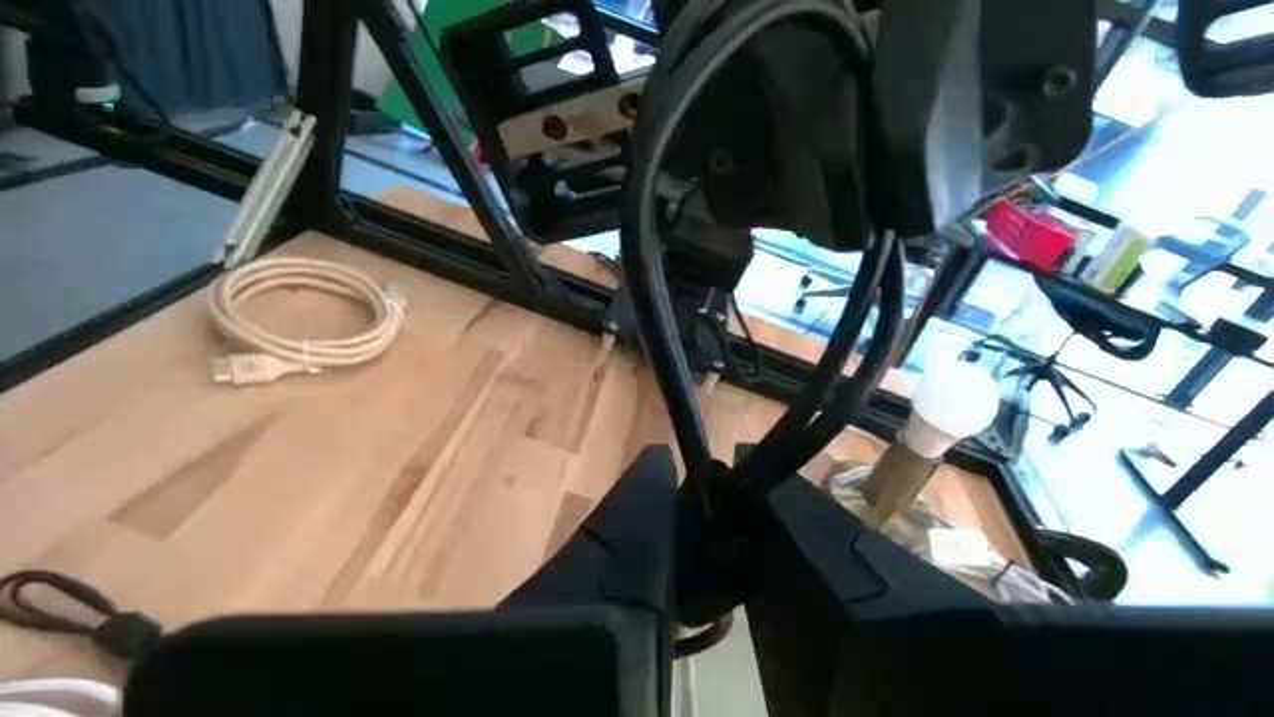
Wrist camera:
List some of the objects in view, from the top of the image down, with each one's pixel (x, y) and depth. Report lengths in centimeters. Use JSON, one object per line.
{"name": "black office chair", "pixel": [1115, 329], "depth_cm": 288.7}
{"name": "white coiled usb cable", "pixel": [271, 359], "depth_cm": 44.1}
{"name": "white light bulb", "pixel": [954, 401], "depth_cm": 47.2}
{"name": "black cable", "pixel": [128, 636], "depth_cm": 27.1}

